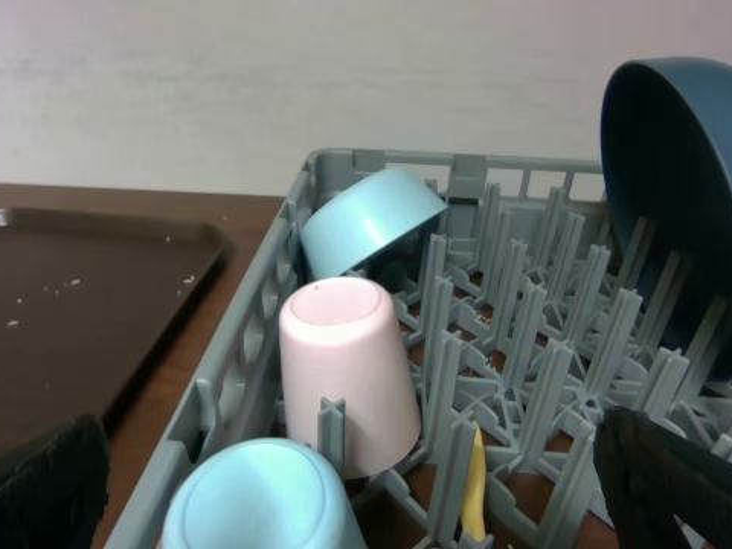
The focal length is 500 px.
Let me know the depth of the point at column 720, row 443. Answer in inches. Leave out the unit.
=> 11
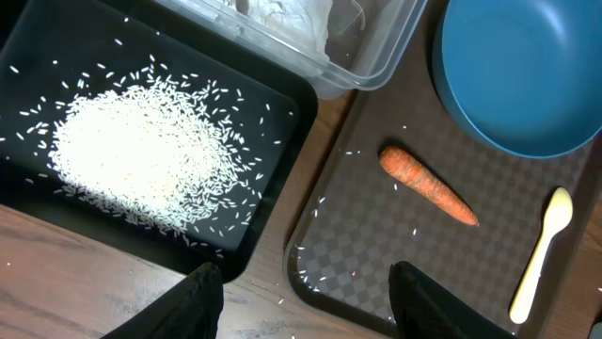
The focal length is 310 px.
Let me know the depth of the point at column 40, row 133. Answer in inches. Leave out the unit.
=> 10
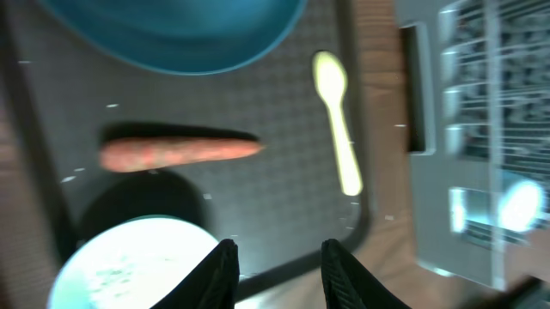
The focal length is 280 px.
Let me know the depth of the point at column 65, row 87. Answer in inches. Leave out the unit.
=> 8
